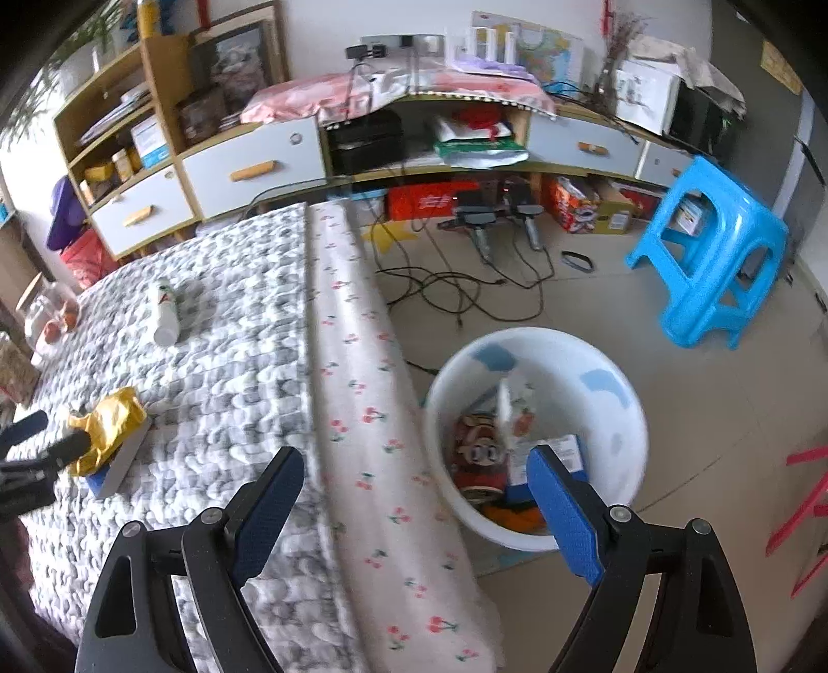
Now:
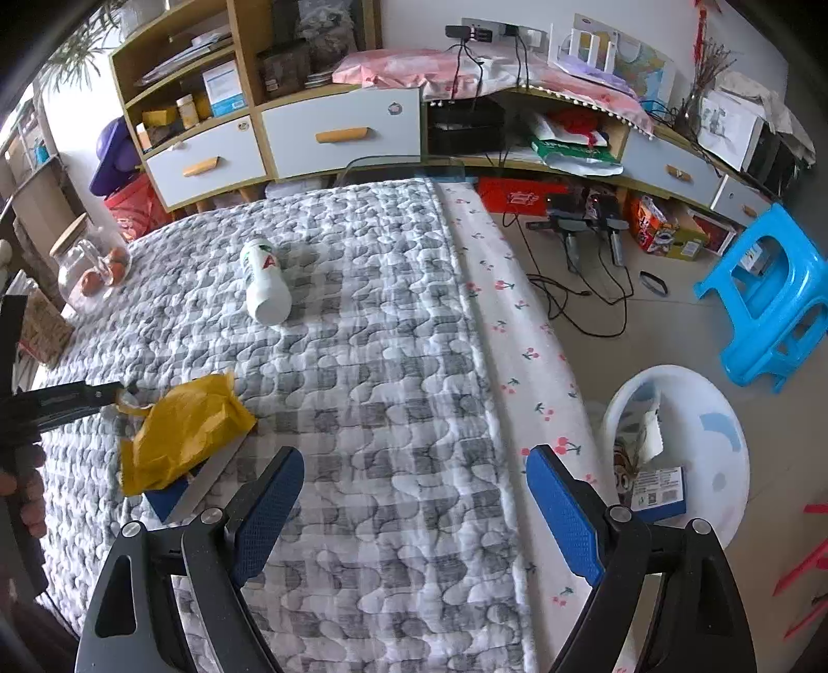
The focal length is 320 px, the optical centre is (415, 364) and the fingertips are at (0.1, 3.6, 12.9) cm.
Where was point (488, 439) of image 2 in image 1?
[300, 413]
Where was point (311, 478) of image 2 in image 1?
[183, 455]
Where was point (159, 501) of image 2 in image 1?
[93, 483]
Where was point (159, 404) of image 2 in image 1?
[92, 414]
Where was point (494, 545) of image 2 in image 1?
[303, 503]
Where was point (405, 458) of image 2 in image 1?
[239, 433]
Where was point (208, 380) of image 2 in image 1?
[121, 392]
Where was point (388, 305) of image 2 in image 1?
[244, 318]
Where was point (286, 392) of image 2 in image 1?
[173, 395]
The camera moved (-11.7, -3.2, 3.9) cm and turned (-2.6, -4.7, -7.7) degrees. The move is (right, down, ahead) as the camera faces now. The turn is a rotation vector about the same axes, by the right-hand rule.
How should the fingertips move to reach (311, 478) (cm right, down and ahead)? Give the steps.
Same point in image 1: (183, 455)
Lens distortion: too large to triangulate
Depth: about 18.5 cm
Right of the camera: about -6.6 cm
Down from the camera: about 7.2 cm
From the fingertips = (right, down, depth) - fingertips = (-6.6, 7.2, 18.5) - (0.1, 3.6, 12.9) = (-6.7, 3.6, 5.6) cm
Between the fingers? no
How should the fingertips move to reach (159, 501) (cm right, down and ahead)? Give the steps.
Same point in image 1: (93, 483)
Lens distortion: large, but it has little effect on this depth
Without the rotation = (93, 483) rotated by (2.6, 4.7, 7.7) degrees = (135, 420)
Disparity in y = 420 - 501 = -81 px
Pixels from centre = 420 - 364 = 56 px
Depth = (focal length * move down - pixels from centre * move ahead) / disparity = (320 * (-3.2) - 56 * 3.9) / (-81) = (-1024 - 218.4) / (-81) = -1242.4 / (-81) = 15.3 cm
Right of the camera: about -17.9 cm
Down from the camera: about 9.5 cm
From the fingertips = (right, down, depth) - fingertips = (-17.9, 9.5, 15.3) - (0.1, 3.6, 12.9) = (-18.0, 5.9, 2.4) cm
Between the fingers? no
